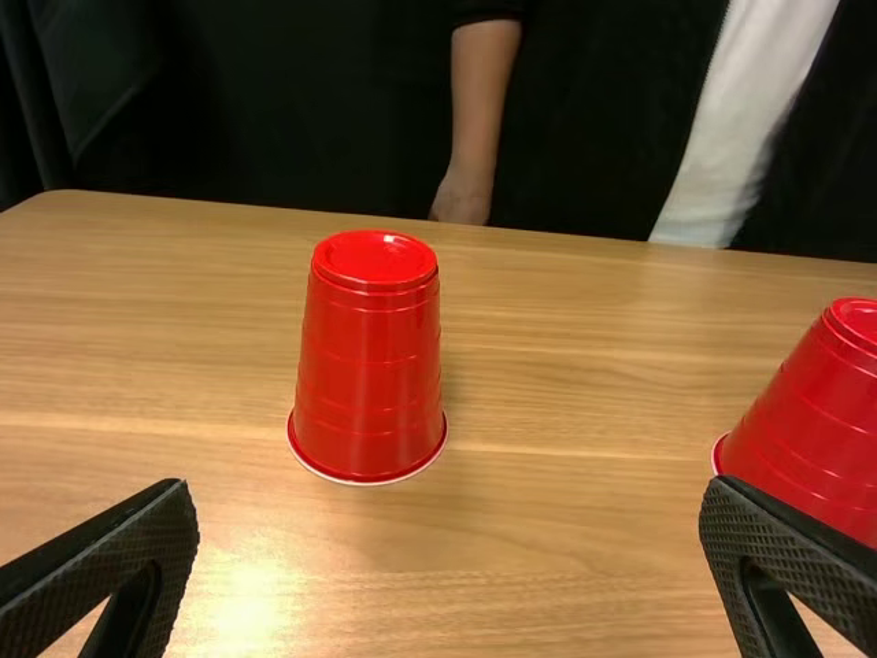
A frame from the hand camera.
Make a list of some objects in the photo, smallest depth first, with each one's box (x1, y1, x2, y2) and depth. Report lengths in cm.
1. red plastic cup: [713, 297, 877, 548], 26.9 cm
2. red plastic cup: [288, 230, 447, 485], 27.1 cm

